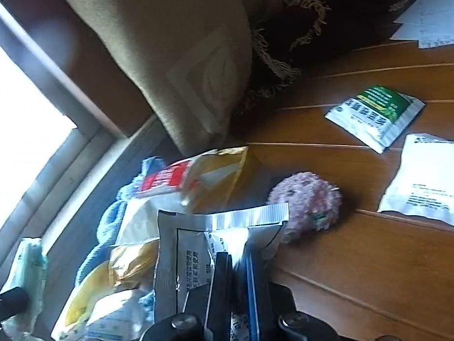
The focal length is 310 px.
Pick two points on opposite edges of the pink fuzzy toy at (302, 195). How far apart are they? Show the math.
Actual size ≈ 4.7 cm
Edge pixels: (295, 174), (316, 230)
Size in the image = √((316 − 295)² + (230 − 174)²) = 60 px
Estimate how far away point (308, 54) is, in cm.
41.9
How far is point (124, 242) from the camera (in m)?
0.23
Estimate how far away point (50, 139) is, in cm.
45.4
